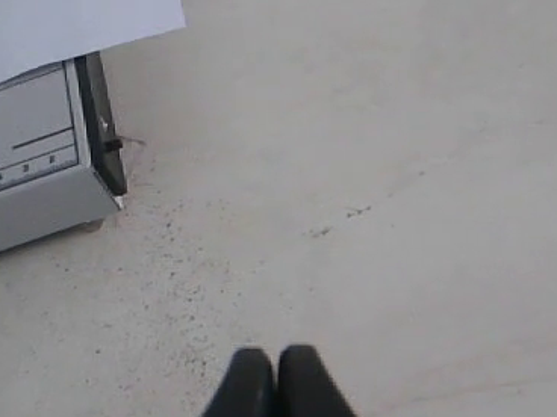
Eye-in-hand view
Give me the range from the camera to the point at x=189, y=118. 12.7 inches
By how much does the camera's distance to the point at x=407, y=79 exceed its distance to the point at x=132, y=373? 1.7 inches
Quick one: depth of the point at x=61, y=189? 10.9 inches
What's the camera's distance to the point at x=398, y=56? 12.4 inches
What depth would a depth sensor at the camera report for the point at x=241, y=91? 12.7 inches
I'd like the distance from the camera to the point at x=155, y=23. 11.9 inches
